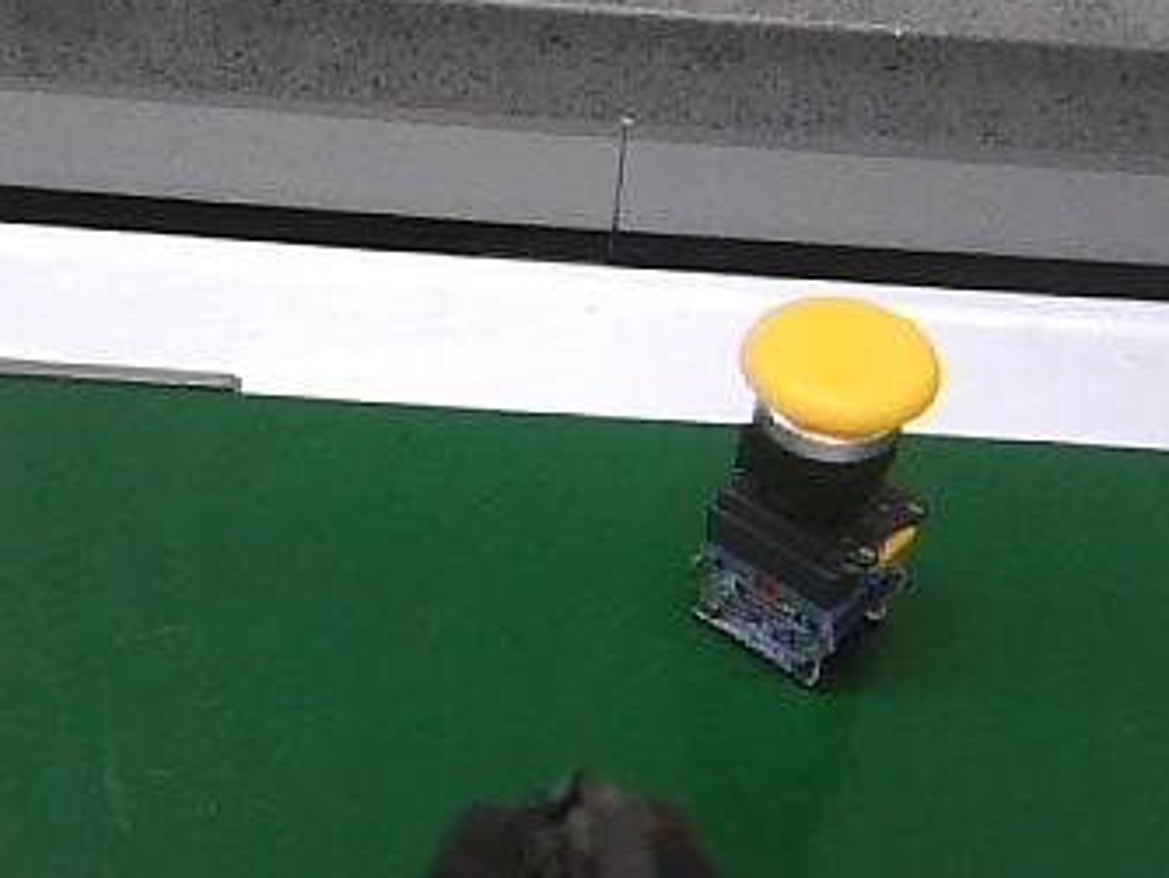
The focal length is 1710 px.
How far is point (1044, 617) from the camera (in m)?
0.38
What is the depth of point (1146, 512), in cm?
41.0
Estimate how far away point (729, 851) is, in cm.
33.0
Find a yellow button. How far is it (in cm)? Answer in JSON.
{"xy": [831, 362], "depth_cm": 32.9}
